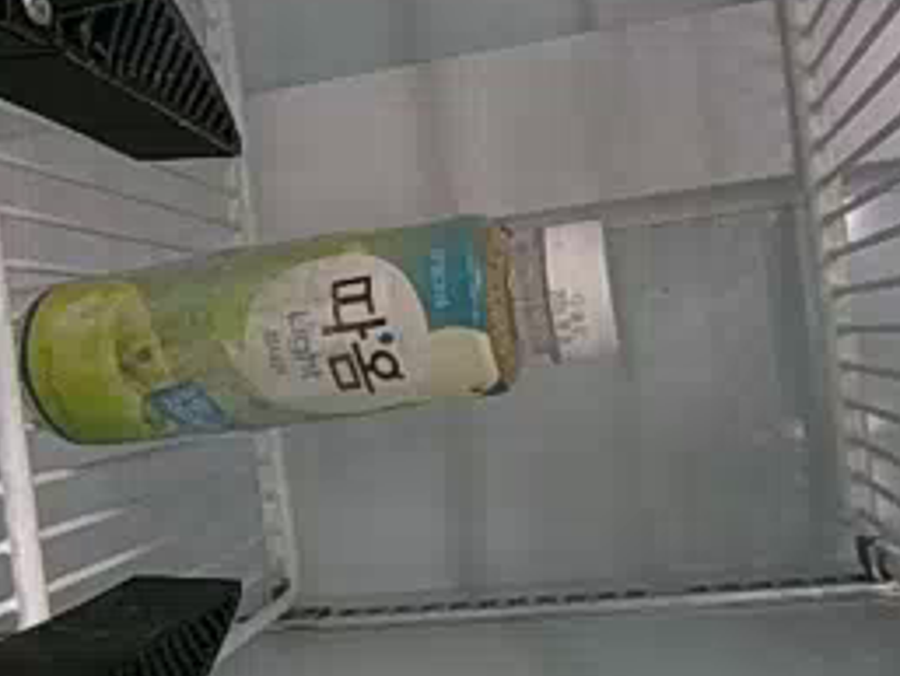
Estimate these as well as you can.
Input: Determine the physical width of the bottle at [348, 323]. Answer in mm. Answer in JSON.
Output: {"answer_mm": 53}
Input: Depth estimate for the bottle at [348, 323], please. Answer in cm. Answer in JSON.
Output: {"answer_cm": 21.2}
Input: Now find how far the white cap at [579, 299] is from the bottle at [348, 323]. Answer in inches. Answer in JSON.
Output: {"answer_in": 2.5}
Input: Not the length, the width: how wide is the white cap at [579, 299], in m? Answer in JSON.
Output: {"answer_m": 0.015}
